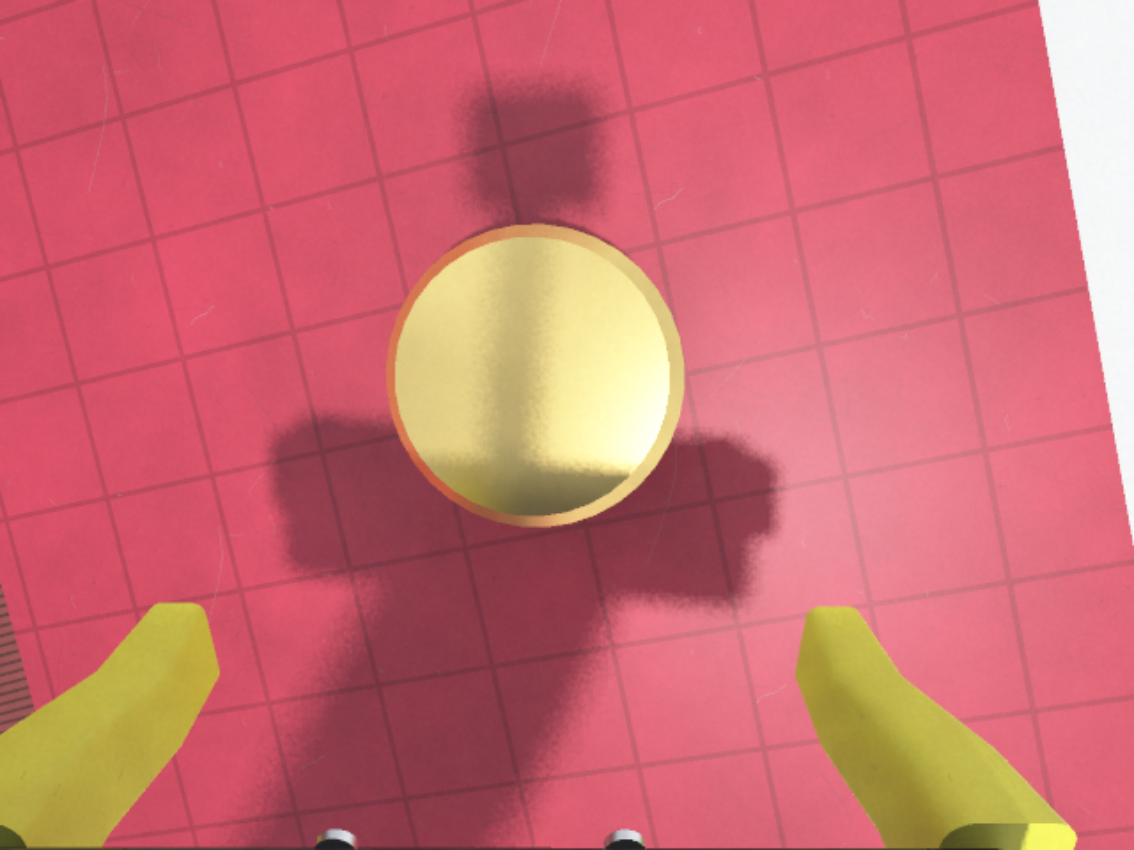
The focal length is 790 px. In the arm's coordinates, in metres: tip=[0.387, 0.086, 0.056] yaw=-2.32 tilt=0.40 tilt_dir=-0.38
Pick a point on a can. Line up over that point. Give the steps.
Can: pixel (535, 376)
Spot straight below the gripper: (579, 517)
Offset right in the image ≈ -0.008 m
Offset up in the image ≈ 0.047 m
Image right, in the arm's axes = (cos(yaw), sin(yaw)) = (cos(-2.32), sin(-2.32)) = (-0.681, -0.732)
Image up, in the arm's axes = (-sin(yaw), cos(yaw)) = (0.732, -0.681)
Move = offset right * image right + offset up * image up = -0.008 * (-0.681, -0.732) + 0.047 * (0.732, -0.681) = (0.040, -0.026) m
Goal = tip + move = (0.387, 0.086) + (0.040, -0.026) = (0.427, 0.060) m
Length of the move = sqrt(0.040^2 + (-0.026)^2) = 0.048 m
Lined up before moving (within 0.02 m)? 0.048 >= 0.02, so no
